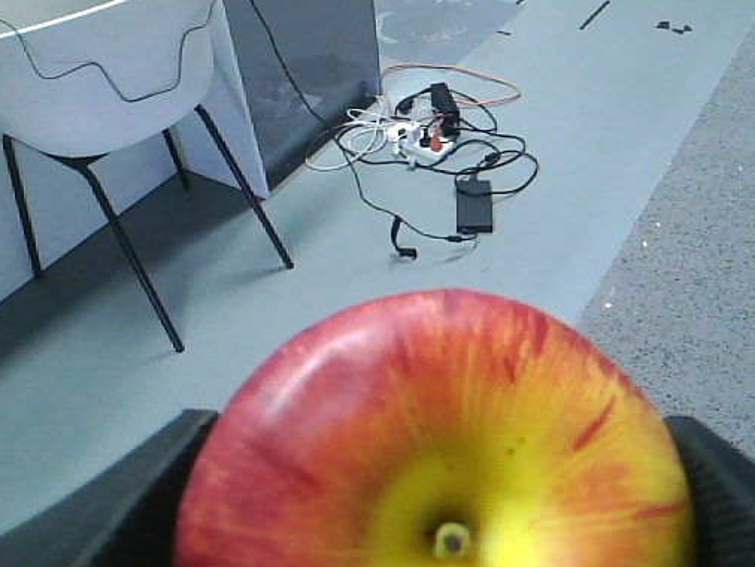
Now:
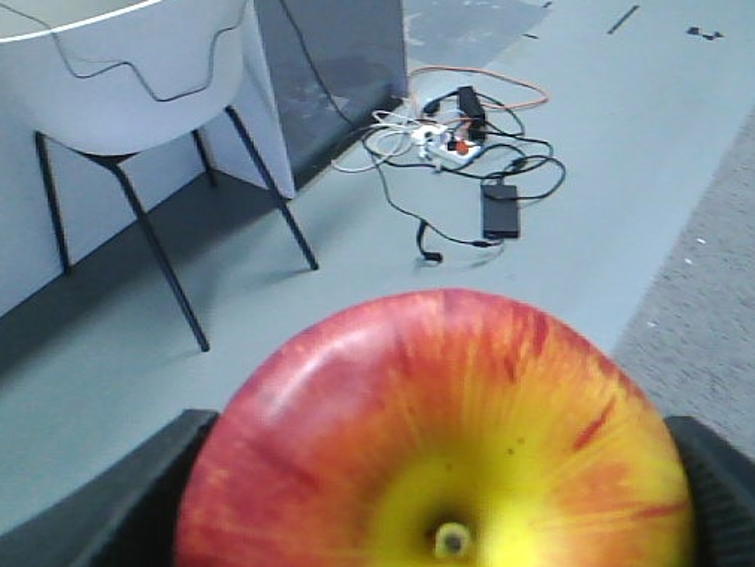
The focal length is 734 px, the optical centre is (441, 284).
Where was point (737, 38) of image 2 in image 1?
[705, 30]
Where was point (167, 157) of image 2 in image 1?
[138, 158]
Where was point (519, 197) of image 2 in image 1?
[493, 192]
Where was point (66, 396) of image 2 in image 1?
[40, 399]
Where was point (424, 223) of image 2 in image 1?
[398, 219]
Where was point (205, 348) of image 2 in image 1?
[179, 349]
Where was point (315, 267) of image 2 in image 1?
[290, 266]
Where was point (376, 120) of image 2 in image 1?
[350, 118]
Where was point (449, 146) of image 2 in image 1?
[423, 143]
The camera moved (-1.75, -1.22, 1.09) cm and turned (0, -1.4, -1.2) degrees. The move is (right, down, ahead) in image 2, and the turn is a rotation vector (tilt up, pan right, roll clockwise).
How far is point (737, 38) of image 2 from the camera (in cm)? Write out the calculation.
In image 1: (705, 30)
Lens distortion: small
With the camera's turn undone = (705, 30) rotated by (0, 1.4, 1.2) degrees = (731, 33)
Parallax in x = 731 − 737 = -6 px, too small to triangulate
Depth by eye ≈ 271.5 cm
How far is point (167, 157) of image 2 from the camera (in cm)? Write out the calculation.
In image 1: (138, 158)
Lens distortion: small
With the camera's turn undone = (138, 158) rotated by (0, 1.4, 1.2) degrees = (161, 153)
Parallax in x = 161 − 167 = -6 px, too small to triangulate
Depth by eye ≈ 205.6 cm
